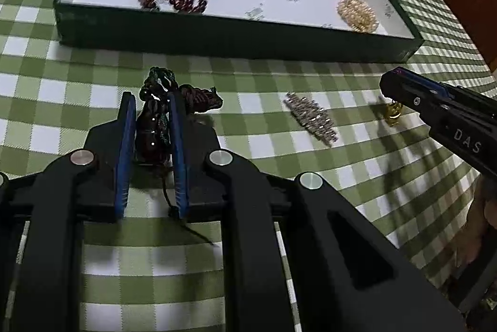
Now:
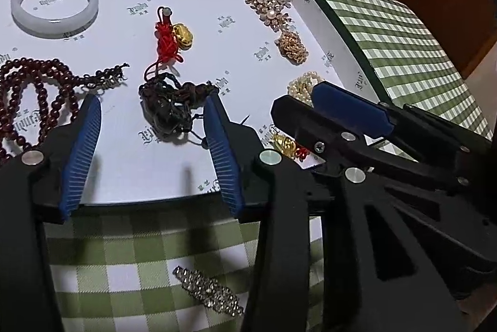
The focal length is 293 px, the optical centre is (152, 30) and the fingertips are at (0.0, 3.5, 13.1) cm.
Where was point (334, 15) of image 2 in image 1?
out of view
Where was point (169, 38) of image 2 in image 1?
out of view
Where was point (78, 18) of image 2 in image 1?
out of view
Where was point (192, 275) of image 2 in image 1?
[298, 100]
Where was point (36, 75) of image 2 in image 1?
out of view
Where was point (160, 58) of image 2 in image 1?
out of view
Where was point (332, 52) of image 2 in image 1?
out of view
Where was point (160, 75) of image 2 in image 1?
out of view
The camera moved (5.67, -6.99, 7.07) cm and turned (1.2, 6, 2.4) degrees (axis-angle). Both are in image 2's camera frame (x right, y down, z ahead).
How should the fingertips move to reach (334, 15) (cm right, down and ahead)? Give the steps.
In image 1: out of view, so can't triangulate
Estimated depth ≈ 24.0 cm
Right of the camera ≈ 17.3 cm
Down from the camera ≈ -1.4 cm
Offset = (right, down, depth) − fingertips = (17.3, -1.4, 24.0) − (0.0, 3.5, 13.1) = (17.3, -4.9, 10.9) cm
Would the fingertips close on that exact spot? no
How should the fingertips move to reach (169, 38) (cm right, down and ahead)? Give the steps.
In image 1: out of view, so can't triangulate
Estimated depth ≈ 20.5 cm
Right of the camera = (x − centre x) × depth ÷ focal length = (169 − 152) × 20.5 ÷ 293 = 1.2 cm
Down from the camera = (y − centre y) × depth ÷ focal length = (38 − 30) × 20.5 ÷ 293 = 0.6 cm
Offset = (right, down, depth) − fingertips = (1.2, 0.6, 20.5) − (0.0, 3.5, 13.1) = (1.2, -2.9, 7.4) cm
Would the fingertips close on that exact spot? no
